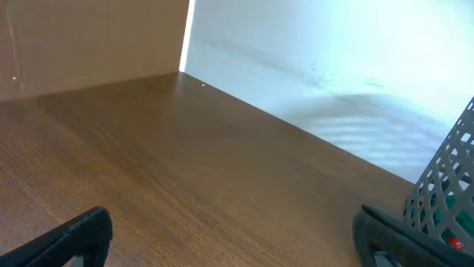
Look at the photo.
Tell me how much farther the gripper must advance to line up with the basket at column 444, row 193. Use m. 0.169
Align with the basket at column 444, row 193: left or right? right
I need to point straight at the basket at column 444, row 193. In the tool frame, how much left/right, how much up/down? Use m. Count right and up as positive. 0.264, -0.130
